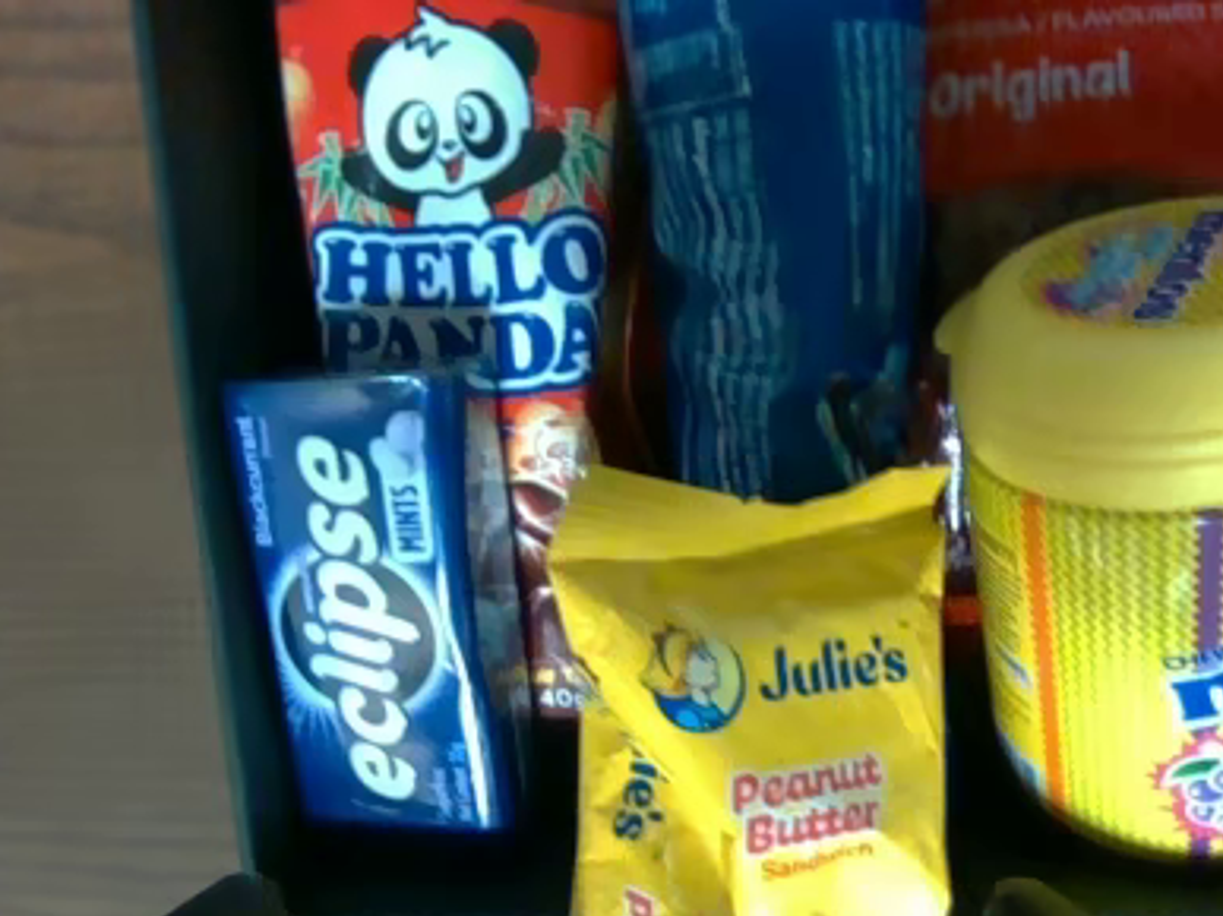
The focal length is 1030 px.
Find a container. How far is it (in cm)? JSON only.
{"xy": [1180, 349], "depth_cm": 11.9}
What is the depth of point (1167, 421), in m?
0.118
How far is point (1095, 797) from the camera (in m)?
0.156
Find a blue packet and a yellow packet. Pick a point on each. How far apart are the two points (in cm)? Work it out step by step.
Blue packet: pixel (368, 446), depth ≈ 15.0 cm
Yellow packet: pixel (747, 611), depth ≈ 13.0 cm
Offset across the image ≈ 5.8 cm
Depth offset = 15.0 - 13.0 = 2.0 cm
Straight-line distance = √(offset across the image² + depth offset²) = √(5.8² + 2.0²) = 6.1 cm
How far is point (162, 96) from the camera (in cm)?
14.7
